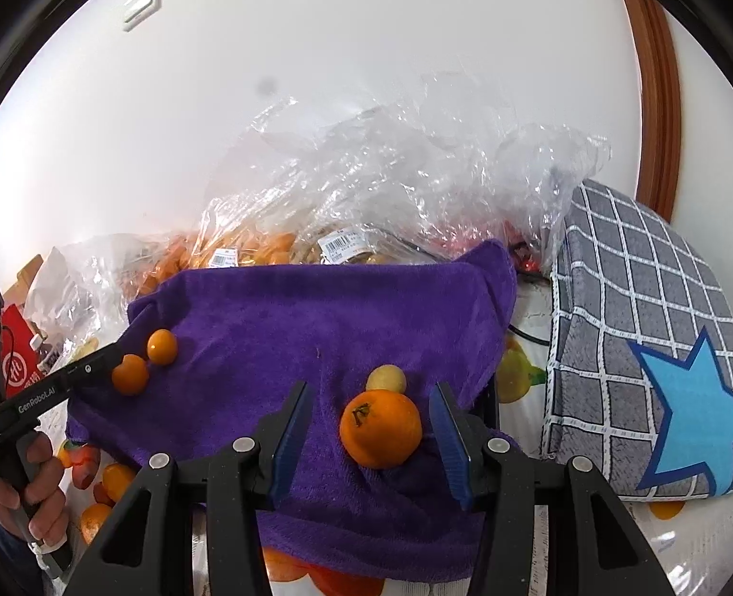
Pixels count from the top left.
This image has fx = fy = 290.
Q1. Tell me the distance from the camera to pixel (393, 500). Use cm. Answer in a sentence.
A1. Pixel (393, 500) appears at a camera distance of 12.1 cm.

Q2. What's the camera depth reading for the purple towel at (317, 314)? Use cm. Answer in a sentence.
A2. The scene depth at the purple towel at (317, 314) is 25.6 cm.

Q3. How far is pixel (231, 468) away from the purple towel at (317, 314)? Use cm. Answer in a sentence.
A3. The real-world distance between pixel (231, 468) and the purple towel at (317, 314) is approximately 19.7 cm.

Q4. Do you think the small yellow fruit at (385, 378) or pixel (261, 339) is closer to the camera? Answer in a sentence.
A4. For the small yellow fruit at (385, 378) versus pixel (261, 339), closer to the camera is the small yellow fruit at (385, 378).

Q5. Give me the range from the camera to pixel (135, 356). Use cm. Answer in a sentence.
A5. In camera coordinates, pixel (135, 356) has a depth of 20.4 cm.

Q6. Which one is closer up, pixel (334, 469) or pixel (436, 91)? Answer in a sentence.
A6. When pixel (334, 469) and pixel (436, 91) are compared by distance to the camera, the closer is pixel (334, 469).

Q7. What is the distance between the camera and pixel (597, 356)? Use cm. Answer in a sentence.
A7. The range from the camera to pixel (597, 356) is 15.4 cm.

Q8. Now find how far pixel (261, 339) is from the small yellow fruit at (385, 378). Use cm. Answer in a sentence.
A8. From the small yellow fruit at (385, 378) to pixel (261, 339) it is 12.6 cm.

